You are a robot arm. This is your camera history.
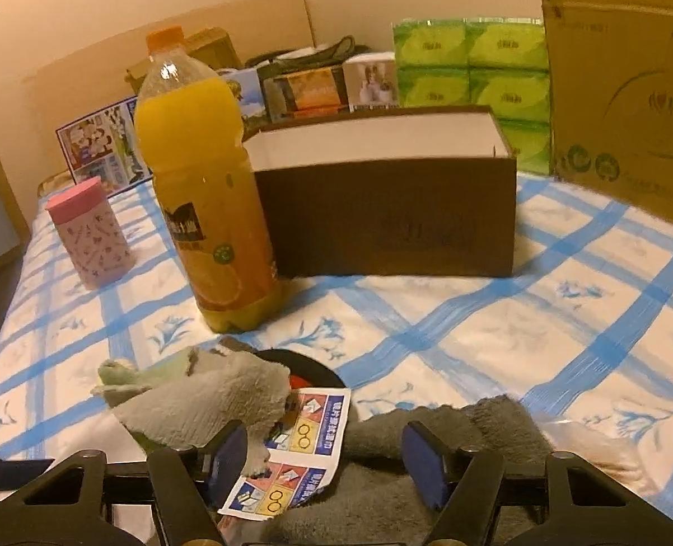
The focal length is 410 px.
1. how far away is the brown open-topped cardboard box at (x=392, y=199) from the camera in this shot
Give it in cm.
36.2 cm
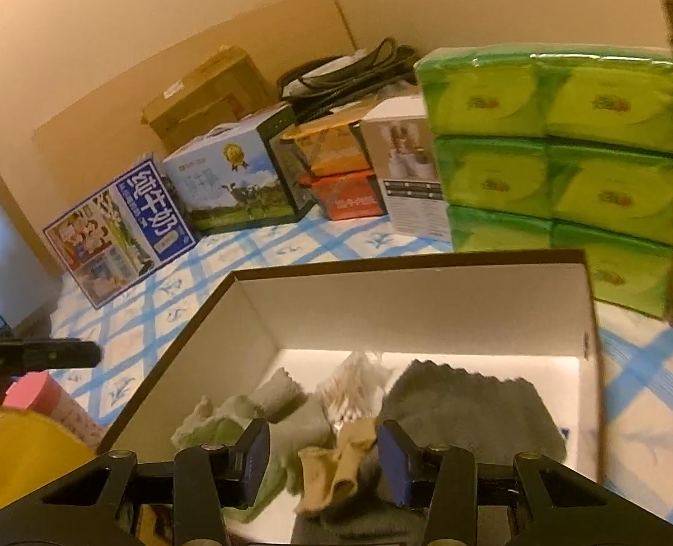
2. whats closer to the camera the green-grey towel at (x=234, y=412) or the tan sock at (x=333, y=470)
the tan sock
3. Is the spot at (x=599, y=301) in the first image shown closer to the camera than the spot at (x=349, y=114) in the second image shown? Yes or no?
yes
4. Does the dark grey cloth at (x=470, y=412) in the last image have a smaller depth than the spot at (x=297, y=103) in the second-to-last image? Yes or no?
yes
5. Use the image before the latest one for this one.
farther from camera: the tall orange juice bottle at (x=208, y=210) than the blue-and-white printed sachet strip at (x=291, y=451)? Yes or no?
yes
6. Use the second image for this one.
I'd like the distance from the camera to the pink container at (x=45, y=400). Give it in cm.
36.0 cm
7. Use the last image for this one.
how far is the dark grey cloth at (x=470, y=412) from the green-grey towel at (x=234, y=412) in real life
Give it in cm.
19.6 cm
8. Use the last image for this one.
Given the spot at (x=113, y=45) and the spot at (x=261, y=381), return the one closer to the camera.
the spot at (x=261, y=381)
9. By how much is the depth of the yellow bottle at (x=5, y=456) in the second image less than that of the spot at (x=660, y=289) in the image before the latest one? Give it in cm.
18.6 cm
